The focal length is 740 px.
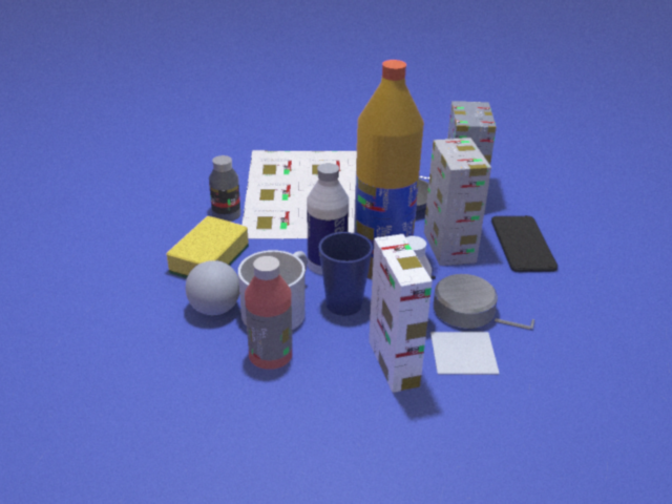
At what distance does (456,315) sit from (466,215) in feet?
0.534

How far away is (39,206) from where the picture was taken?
122.4cm

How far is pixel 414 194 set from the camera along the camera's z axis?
3.312 feet

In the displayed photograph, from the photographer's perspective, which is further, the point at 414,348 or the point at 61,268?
the point at 61,268

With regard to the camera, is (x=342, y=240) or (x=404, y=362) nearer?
(x=404, y=362)

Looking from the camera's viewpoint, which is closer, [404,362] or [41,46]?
[404,362]

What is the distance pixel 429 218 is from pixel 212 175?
0.346 m

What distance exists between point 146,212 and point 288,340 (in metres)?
0.432

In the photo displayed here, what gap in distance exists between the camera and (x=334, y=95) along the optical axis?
1622 millimetres

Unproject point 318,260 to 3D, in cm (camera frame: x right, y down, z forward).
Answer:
(-2.5, 1.3, 107.0)

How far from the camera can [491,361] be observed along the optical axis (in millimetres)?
934

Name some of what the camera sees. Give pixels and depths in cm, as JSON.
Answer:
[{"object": "box", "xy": [399, 312], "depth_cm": 81.7}, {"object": "phone", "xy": [523, 244], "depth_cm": 114.2}, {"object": "bottle", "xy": [269, 316], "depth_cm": 87.1}]

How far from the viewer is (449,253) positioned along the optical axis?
1.094 m

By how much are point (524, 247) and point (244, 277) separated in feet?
1.447

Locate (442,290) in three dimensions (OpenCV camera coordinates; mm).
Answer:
(145, 52, 999)

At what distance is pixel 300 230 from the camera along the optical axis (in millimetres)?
1177

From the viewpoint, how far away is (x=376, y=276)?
88.6cm

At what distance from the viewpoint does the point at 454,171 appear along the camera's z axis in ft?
3.321
